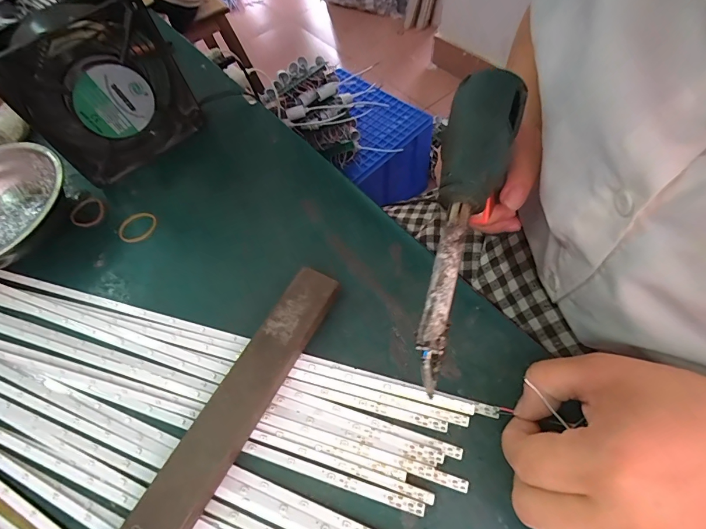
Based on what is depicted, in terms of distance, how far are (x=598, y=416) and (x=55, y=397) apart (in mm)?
317

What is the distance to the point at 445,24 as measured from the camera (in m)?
1.440

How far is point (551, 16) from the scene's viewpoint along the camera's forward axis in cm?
27.1

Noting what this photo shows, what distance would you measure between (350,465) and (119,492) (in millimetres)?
136

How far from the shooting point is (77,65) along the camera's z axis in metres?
0.277

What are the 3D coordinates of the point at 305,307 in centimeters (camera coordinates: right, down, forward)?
(-3.2, 2.9, 24.7)

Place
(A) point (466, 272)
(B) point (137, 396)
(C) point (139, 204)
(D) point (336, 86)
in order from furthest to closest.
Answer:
(D) point (336, 86) → (A) point (466, 272) → (C) point (139, 204) → (B) point (137, 396)

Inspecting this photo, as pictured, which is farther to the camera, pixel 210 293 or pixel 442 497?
pixel 210 293

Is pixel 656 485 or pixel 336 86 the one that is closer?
pixel 656 485

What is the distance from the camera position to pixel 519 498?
0.583 feet

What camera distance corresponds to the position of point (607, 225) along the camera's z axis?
201mm

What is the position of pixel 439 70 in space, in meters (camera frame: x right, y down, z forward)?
(0.363, -0.817, 1.555)

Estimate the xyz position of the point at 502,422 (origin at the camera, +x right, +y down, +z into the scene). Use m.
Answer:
(0.088, 0.093, 0.217)

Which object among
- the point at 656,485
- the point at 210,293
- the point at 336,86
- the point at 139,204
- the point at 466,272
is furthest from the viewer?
the point at 336,86

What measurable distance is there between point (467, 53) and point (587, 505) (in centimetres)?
164.1

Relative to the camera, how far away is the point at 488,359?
0.237 metres

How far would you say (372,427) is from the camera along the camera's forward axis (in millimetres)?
222

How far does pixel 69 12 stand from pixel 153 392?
289mm

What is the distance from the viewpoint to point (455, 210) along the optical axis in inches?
8.11

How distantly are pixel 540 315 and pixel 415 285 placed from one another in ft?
0.412

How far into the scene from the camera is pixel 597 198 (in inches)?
8.00

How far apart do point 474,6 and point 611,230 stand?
4.893 ft

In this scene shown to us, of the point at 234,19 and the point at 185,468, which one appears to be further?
the point at 234,19
